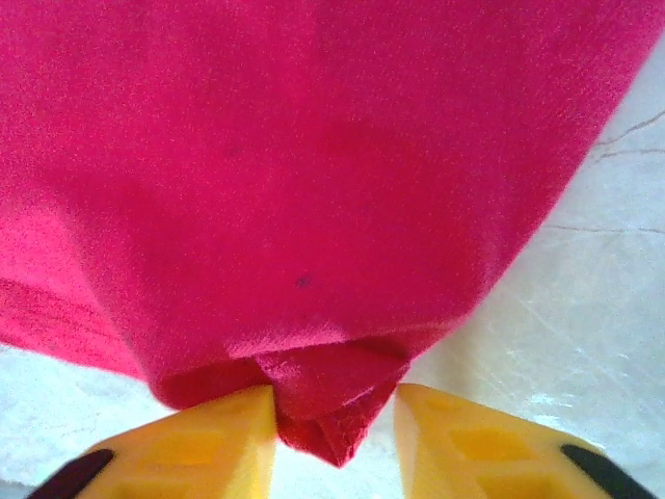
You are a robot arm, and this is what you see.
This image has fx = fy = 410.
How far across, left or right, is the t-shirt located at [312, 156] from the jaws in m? It comes to 0.004 m to the left.
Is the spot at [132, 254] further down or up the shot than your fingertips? In the shot, the spot at [132, 254] appears further up.
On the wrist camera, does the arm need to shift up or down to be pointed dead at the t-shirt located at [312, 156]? I'd say up.
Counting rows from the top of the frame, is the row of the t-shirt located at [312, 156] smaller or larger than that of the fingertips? The row number is smaller for the t-shirt located at [312, 156].
